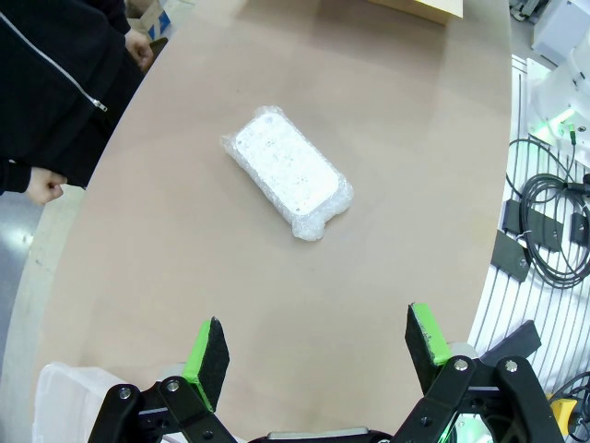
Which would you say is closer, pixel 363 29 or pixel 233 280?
pixel 233 280

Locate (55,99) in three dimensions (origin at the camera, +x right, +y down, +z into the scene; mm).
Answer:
(-401, -212, 429)

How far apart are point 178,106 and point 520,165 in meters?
0.656

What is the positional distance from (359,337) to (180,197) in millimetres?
300

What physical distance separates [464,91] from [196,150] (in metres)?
0.420

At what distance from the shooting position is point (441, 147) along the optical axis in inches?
17.13

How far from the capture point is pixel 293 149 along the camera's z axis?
0.391 metres

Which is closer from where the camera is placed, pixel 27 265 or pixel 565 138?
pixel 565 138

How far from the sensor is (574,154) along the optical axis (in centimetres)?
55.2

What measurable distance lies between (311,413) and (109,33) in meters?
0.715

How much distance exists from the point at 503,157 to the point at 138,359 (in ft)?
1.974

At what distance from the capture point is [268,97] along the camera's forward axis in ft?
1.525

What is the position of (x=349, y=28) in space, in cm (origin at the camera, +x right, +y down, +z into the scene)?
(9.2, -32.9, 48.6)

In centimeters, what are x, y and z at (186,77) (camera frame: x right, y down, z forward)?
(-17.4, -23.9, 48.3)

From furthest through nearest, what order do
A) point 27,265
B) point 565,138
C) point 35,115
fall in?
point 27,265 > point 565,138 > point 35,115

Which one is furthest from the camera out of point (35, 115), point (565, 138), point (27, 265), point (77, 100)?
point (27, 265)

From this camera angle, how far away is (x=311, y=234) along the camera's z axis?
0.386 metres

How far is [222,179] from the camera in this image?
0.443 metres

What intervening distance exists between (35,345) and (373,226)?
1.795 m

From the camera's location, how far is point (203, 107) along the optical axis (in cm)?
46.8

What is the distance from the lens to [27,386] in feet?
4.019

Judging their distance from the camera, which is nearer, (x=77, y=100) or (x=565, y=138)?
(x=77, y=100)

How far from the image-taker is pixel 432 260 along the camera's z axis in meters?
0.405
